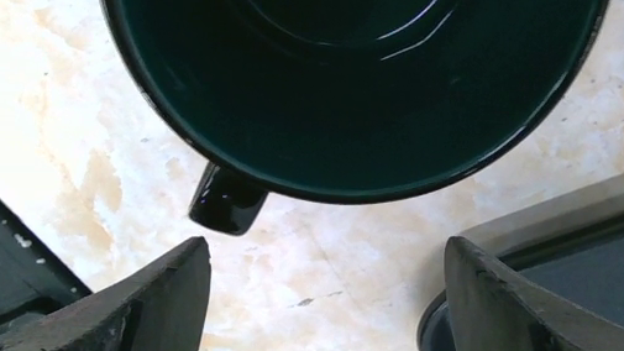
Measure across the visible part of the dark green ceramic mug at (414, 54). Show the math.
Real size: about 9.1 cm
Edges: (122, 54), (585, 54)
Apparent size = 585 - 122 = 463 px
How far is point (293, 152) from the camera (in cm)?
12.4
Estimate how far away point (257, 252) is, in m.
0.24
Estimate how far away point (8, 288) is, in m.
0.24
